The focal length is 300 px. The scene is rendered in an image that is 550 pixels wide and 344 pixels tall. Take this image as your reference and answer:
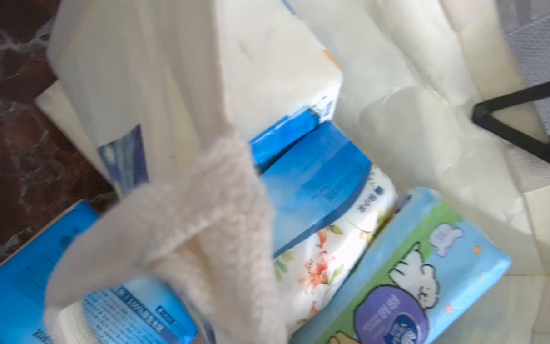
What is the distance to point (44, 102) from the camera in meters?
0.27

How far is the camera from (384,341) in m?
0.16

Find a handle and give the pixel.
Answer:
[185,214]

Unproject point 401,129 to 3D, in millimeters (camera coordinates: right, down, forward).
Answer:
(117, -36, 278)

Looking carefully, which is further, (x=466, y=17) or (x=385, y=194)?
(x=466, y=17)

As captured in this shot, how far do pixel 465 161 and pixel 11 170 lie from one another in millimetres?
379

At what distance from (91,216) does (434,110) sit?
28.6 centimetres

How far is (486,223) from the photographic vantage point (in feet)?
0.84

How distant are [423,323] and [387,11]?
205 millimetres

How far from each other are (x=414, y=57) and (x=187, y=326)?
275mm

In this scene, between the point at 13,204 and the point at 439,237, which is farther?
the point at 13,204

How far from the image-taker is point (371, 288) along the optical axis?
167mm

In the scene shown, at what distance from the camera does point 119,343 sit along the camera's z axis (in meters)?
0.21

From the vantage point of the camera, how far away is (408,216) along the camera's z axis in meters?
0.18

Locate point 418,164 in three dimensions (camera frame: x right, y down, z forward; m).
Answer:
(0.133, -0.005, 0.276)

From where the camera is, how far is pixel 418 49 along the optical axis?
245 mm

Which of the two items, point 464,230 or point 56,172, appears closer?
point 464,230

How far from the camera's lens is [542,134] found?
0.23m
